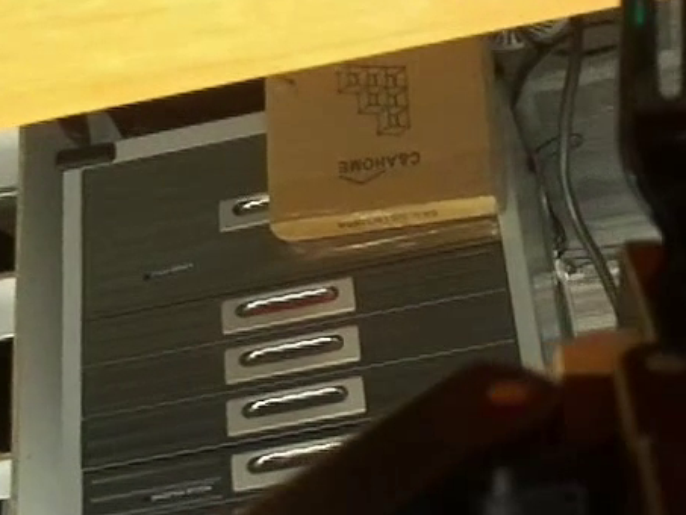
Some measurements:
Who's closer to the camera, pixel (548, 200) or pixel (535, 205)? Return JSON. -> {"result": "pixel (535, 205)"}
Report the point-to-point distance between pixel (535, 205) and pixel (677, 483). Report lengths in cm. Return JSON. -> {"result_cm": 203}
How far off is pixel (358, 43) from whoever took this picture? Report lengths in cm. Return JSON. -> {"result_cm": 48}
How much distance separates the camera from pixel (397, 218)? Report lengths in cm. Return JSON. -> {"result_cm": 163}
how far pixel (548, 200) from pixel (109, 258)
Report lengths in cm. Return JSON. -> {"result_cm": 105}
Is distance camera to pixel (286, 435) smaller than 280 cm? Return JSON. -> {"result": true}
100 cm — is pixel (109, 258) closer than that to the camera? Return JSON. -> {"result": false}
Report the depth value at pixel (677, 483). Report lengths in cm. Return JSON. -> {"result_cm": 10}
